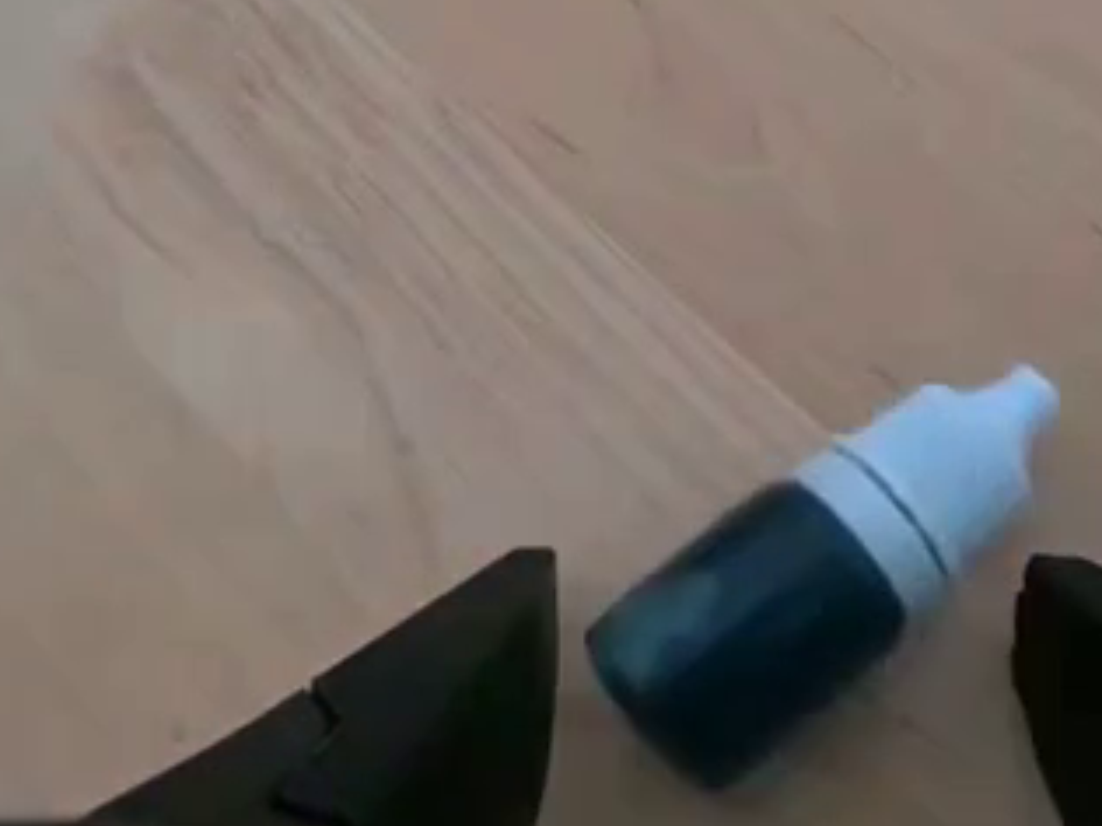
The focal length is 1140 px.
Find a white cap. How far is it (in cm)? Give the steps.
Pixel: (921, 481)
Endpoints: (896, 402), (1002, 523)
Apparent size = sqrt((1002 - 896)**2 + (523 - 402)**2) = 161 px
Physical size ~ 1.5 cm
Depth = focal length * physical size / apparent size = 1140 * 1.5 / 161 = 10.6 cm
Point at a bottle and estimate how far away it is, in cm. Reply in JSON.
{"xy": [750, 631], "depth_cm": 9.7}
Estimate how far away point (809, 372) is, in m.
0.118
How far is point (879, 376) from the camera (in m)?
0.117
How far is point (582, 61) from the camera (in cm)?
13.2
